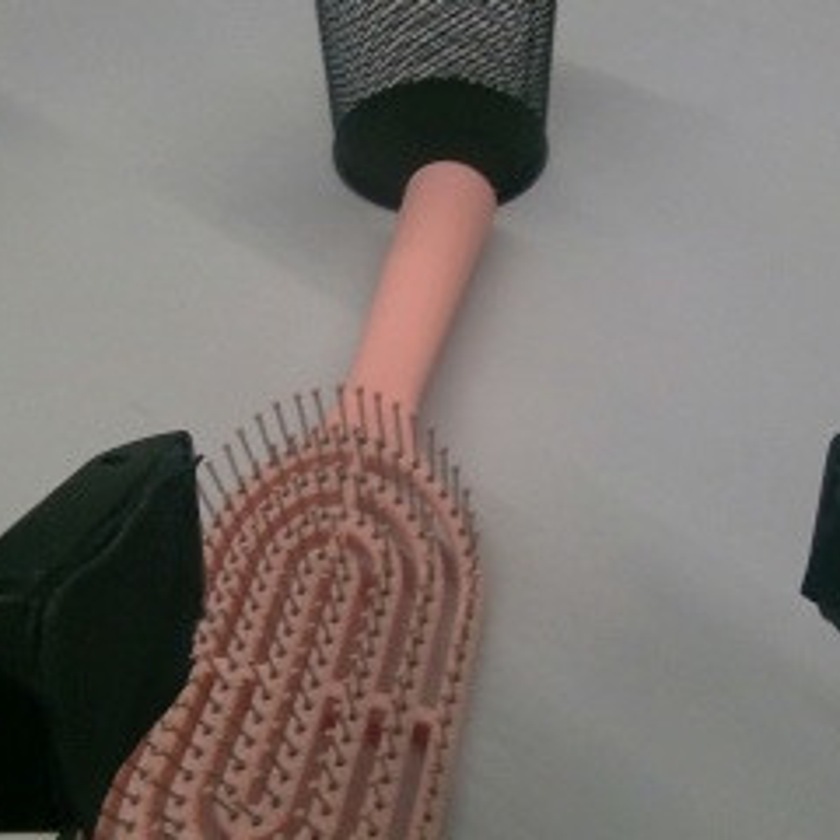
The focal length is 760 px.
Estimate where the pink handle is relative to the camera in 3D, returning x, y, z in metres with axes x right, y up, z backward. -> (0.003, 0.067, -0.235)
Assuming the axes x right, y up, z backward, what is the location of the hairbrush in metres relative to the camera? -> (-0.030, -0.071, -0.164)
